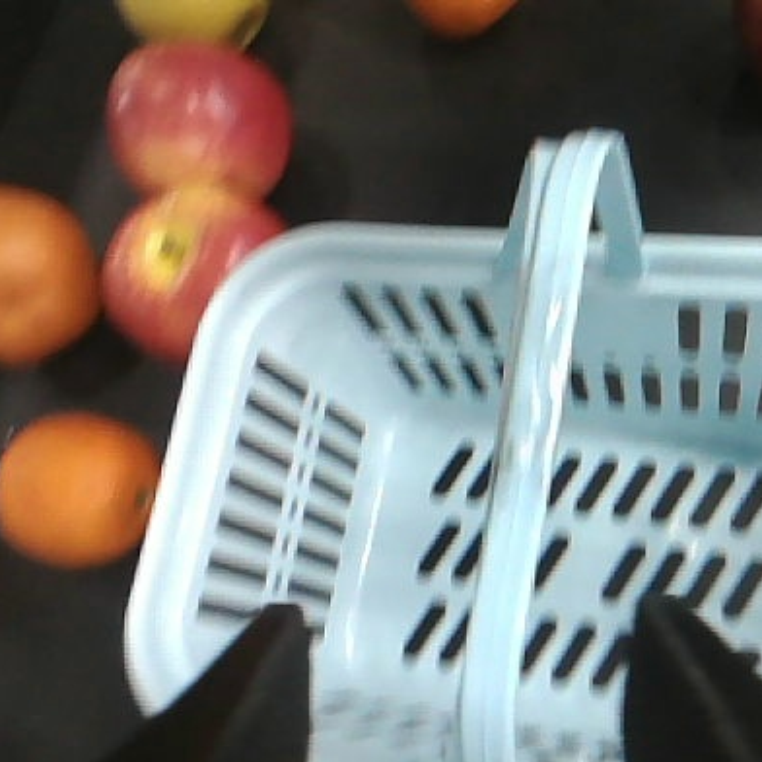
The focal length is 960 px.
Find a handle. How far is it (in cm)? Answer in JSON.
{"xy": [578, 175], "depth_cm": 23.8}
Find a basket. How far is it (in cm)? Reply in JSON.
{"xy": [457, 442], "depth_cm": 49.4}
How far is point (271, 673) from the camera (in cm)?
9.7
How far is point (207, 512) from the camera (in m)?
0.382
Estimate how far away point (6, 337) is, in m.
0.527
